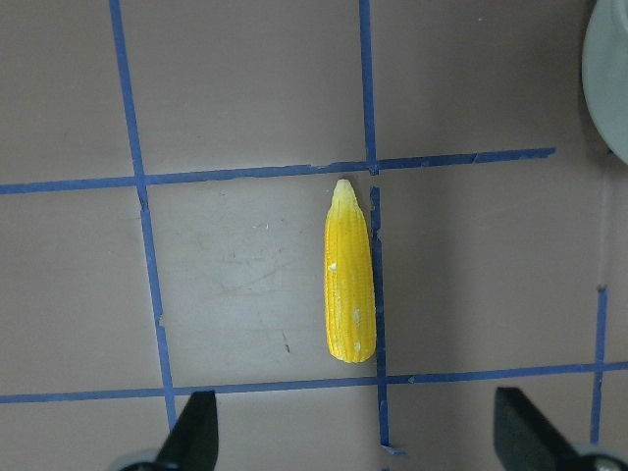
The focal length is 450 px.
gripper axis vs the corn @ (349, 286): inside 0.01 m?
Answer: No.
Compute the distance along the gripper's forward axis from the finger tips to the corn @ (349, 286). Tell me briefly.
Answer: About 0.276 m, forward only.
